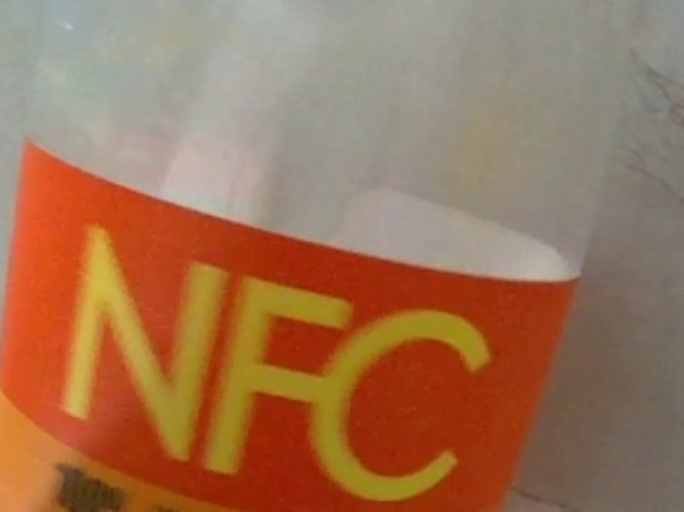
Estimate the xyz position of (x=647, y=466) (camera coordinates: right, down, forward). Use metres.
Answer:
(0.040, 0.028, 0.110)

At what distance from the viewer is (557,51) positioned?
0.111 meters

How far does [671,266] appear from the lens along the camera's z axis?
4.24 inches

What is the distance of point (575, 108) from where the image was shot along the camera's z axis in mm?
110

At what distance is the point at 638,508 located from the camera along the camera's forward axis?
111 millimetres

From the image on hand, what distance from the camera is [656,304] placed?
10.9cm

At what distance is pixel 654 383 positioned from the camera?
0.109 meters

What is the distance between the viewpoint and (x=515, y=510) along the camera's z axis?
117 millimetres

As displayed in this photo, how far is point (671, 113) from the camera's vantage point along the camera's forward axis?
0.349ft

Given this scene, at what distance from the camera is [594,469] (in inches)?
4.44
